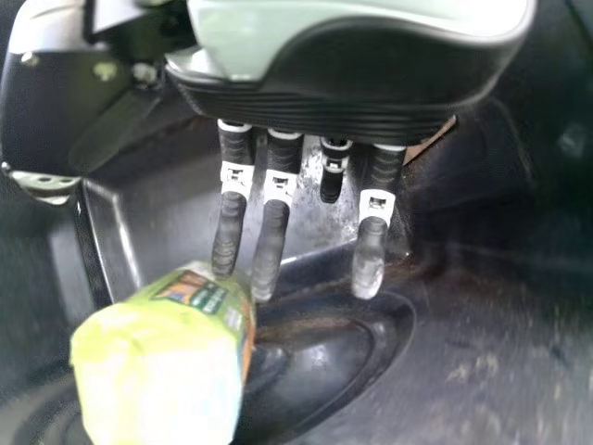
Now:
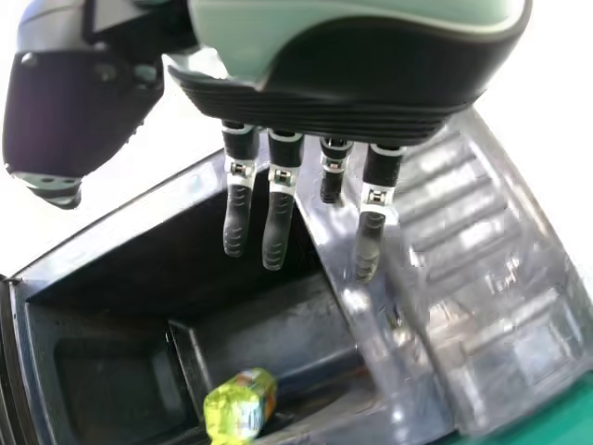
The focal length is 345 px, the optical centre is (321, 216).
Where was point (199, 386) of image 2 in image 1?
[124, 283]
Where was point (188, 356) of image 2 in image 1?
[108, 236]
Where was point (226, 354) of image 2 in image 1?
[164, 237]
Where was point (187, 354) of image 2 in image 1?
[107, 233]
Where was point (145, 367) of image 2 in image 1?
[35, 250]
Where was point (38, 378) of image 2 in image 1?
out of view
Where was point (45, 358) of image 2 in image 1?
out of view
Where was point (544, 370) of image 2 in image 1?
out of view
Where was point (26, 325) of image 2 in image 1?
out of view
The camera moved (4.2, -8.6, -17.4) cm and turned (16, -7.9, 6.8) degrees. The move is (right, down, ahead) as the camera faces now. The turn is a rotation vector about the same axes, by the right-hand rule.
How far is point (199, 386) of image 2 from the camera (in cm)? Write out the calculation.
Same point in image 1: (124, 283)
Lens distortion: too large to triangulate
Estimated depth ≈ 51.3 cm
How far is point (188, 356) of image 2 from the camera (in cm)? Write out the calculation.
Same point in image 1: (108, 236)
Lens distortion: too large to triangulate
Estimated depth ≈ 52.8 cm
